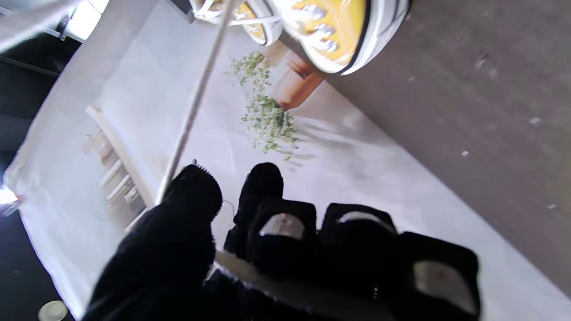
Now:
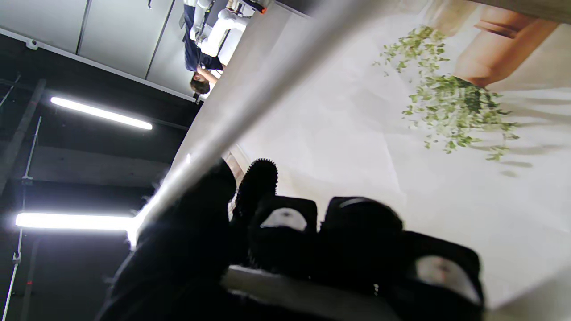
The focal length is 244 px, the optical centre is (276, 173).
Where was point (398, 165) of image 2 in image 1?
[236, 158]
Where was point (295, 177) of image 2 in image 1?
[162, 161]
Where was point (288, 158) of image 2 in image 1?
[156, 144]
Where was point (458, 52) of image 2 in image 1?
[276, 80]
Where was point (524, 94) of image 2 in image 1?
[304, 120]
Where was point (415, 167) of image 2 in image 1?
[246, 161]
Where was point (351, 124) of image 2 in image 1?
[207, 121]
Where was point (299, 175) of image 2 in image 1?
[165, 160]
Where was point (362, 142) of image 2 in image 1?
[214, 137]
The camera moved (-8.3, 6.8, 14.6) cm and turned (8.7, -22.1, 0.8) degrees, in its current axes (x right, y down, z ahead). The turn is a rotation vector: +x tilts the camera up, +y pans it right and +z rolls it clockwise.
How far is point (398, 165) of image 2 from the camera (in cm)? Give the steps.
In image 1: (236, 158)
Lens distortion: small
Without the rotation = (236, 158) rotated by (-8.7, 22.1, -0.8) degrees = (332, 196)
Parallax in x = 332 - 398 = -66 px
Pixels from centre = 332 - 276 = 56 px
Depth = (focal length · move right - pixels from centre · move ahead) / parallax = (244 · (-8.3) - 56 · 14.6) / (-66) = (-2025.2 - 817.6) / (-66) = -2842.8 / (-66) = 43.1 cm
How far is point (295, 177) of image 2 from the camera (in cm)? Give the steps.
In image 1: (162, 161)
Lens distortion: small
Without the rotation = (162, 161) rotated by (-8.7, 22.1, -0.8) degrees = (263, 199)
Parallax in x = 263 - 295 = -32 px
Pixels from centre = 263 - 276 = -13 px
Depth = (focal length · move right - pixels from centre · move ahead) / parallax = (244 · (-8.3) - (-13) · 14.6) / (-32) = (-2025.2 - (-189.8)) / (-32) = -1835.4 / (-32) = 57.4 cm
